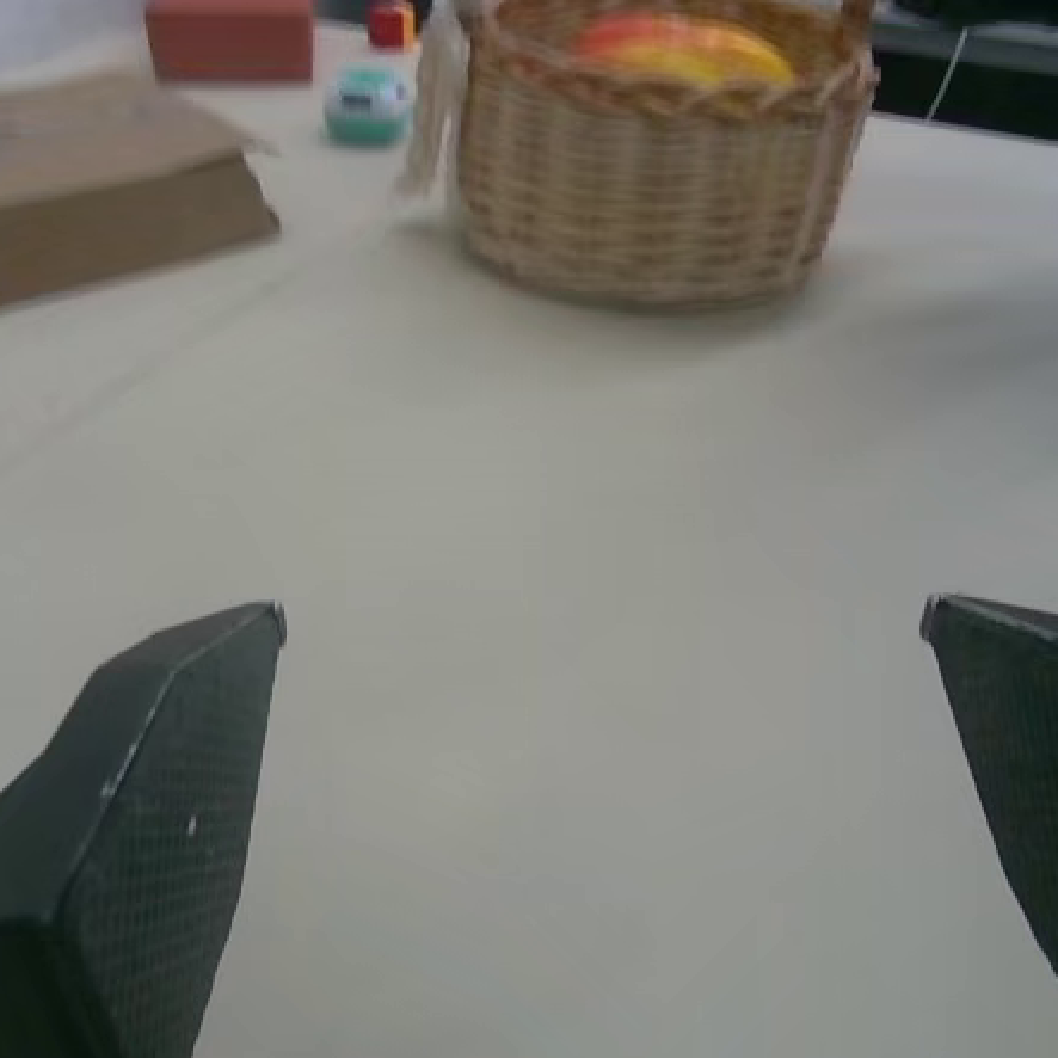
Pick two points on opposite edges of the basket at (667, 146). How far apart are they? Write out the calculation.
True size ~ 17.3 cm
Endpoints: (459, 146), (853, 146)
Size in pixels = 853 - 459 = 394 px
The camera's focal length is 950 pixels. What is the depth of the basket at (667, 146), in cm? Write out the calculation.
Distance from the camera = focal length * true size / size in pixels = 950 * 17.3 / 394 = 41.7 cm
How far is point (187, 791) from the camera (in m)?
0.073
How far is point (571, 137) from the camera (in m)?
0.389
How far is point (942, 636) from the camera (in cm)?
10.1
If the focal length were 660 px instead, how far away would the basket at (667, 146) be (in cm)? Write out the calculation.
Distance from the camera = focal length * true size / size in pixels = 660 * 17.3 / 394 = 29.0 cm
